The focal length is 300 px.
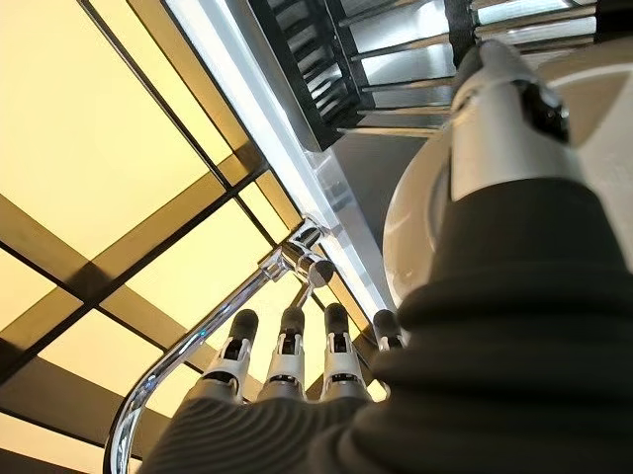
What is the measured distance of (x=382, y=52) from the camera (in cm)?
27.8

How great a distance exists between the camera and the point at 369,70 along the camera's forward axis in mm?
297

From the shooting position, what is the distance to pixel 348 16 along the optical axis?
269 millimetres

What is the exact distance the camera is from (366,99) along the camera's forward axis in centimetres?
30.9

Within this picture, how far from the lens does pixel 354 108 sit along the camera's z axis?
0.312 m

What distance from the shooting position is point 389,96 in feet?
0.950

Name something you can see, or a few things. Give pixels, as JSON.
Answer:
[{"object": "curved tap", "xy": [186, 343]}]

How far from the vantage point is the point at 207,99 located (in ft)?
1.237
